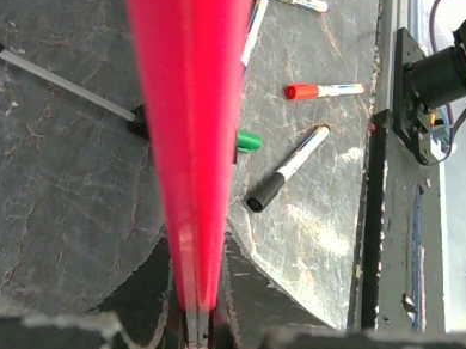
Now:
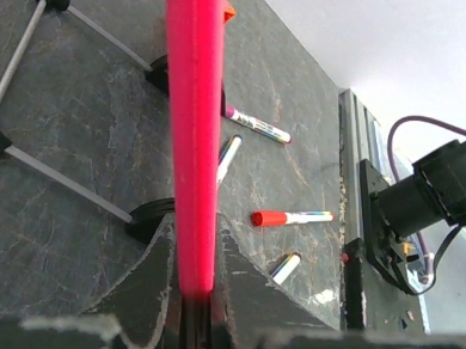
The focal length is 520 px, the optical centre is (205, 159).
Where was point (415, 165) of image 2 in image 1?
[455, 33]
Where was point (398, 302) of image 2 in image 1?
[418, 171]
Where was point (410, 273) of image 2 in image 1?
[434, 142]
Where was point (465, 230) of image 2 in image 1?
out of view
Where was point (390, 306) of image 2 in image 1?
[410, 174]
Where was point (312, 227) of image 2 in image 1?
[343, 99]
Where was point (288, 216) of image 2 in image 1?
[320, 89]
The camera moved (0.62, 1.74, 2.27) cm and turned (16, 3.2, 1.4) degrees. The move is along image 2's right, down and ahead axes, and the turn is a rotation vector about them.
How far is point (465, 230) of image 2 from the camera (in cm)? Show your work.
Match in image 1: out of view, so can't triangulate
Depth by eye ≈ 96.7 cm
